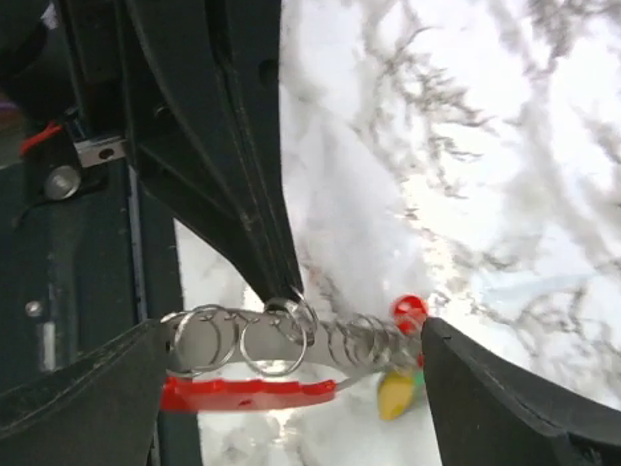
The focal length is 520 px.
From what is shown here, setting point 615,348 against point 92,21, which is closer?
point 92,21

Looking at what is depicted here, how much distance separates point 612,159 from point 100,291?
35.6cm

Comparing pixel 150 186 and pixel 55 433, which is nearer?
pixel 55 433

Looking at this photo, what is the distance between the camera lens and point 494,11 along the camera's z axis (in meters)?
0.393

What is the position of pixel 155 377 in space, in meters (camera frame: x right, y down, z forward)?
(-0.041, 0.038, 0.135)

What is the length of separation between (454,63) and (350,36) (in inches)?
3.33

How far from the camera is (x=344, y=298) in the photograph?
1.086 ft

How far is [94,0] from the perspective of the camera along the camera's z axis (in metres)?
0.151

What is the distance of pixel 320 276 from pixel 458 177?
0.112m

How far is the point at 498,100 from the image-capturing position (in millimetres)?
362

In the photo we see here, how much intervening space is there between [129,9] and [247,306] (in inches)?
8.99

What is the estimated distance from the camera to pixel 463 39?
1.276 feet

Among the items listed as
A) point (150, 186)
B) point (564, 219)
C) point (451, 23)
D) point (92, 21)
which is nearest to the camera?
point (92, 21)

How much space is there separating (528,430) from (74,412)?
7.5 centimetres

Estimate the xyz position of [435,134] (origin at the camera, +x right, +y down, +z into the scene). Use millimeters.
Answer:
(86, -67, 363)

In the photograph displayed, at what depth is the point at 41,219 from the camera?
40.8cm

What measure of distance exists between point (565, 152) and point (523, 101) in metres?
0.047

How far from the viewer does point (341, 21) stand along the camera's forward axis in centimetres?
42.2

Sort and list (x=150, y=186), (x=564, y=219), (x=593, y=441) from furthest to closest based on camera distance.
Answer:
(x=564, y=219)
(x=150, y=186)
(x=593, y=441)

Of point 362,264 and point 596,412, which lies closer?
point 596,412

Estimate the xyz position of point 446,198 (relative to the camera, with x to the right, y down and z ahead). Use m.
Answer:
(0.089, -0.022, 0.342)

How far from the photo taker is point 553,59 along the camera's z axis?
1.198 feet

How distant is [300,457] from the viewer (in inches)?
11.74
